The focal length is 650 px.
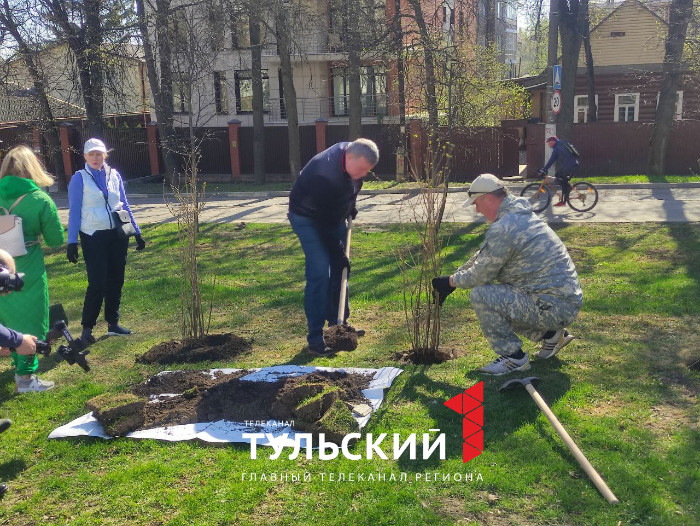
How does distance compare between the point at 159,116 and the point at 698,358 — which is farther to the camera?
the point at 159,116

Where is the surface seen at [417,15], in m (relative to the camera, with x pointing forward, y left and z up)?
(16.42, -1.72, 6.30)

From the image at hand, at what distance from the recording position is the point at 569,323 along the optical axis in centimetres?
468

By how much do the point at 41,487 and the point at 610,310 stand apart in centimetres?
504

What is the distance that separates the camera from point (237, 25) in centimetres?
1798

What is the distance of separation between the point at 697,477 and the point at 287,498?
7.01ft

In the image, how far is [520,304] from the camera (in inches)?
181

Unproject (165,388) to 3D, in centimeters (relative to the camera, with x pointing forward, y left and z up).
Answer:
(486, 139, -94)

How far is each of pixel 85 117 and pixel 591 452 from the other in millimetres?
26202

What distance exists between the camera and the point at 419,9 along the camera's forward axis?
16.4m

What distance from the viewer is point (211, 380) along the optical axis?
4.95 metres

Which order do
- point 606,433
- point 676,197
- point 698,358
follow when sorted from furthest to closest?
point 676,197, point 698,358, point 606,433

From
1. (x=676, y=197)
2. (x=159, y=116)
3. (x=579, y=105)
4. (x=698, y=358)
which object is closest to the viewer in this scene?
(x=698, y=358)

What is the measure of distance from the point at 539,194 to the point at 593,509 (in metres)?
10.7

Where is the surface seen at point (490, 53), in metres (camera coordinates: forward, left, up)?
(22.33, -4.85, 7.22)

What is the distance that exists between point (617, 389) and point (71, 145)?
2302cm

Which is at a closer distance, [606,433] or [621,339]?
[606,433]

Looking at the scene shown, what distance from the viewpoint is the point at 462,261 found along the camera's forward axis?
28.7 feet

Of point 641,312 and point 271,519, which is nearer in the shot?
point 271,519

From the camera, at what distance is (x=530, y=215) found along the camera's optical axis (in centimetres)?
462

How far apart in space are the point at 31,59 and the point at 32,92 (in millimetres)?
3348

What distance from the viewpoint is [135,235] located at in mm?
6398

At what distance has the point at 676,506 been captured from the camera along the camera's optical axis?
3135 millimetres
